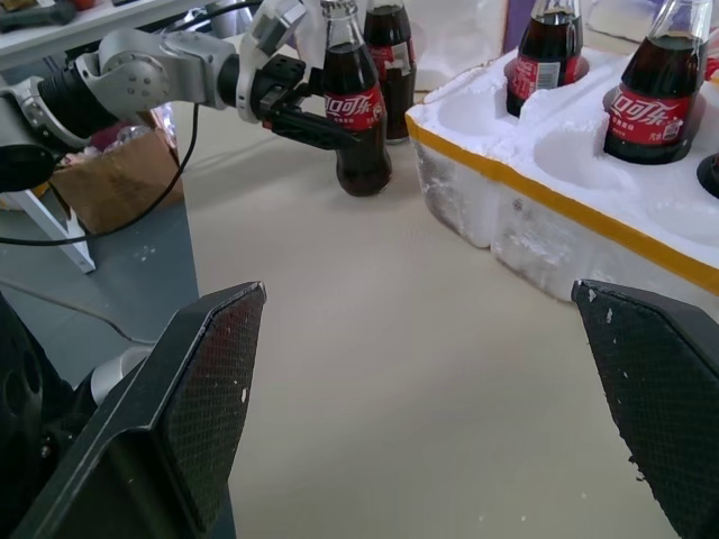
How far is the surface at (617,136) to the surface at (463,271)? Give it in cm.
approx. 14.7 cm
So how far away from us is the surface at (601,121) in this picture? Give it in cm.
approx. 30.8 cm
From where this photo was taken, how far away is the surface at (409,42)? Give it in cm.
approx. 42.8 cm
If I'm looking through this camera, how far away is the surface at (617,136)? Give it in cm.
approx. 31.0 cm
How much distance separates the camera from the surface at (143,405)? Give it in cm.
approx. 5.8 cm
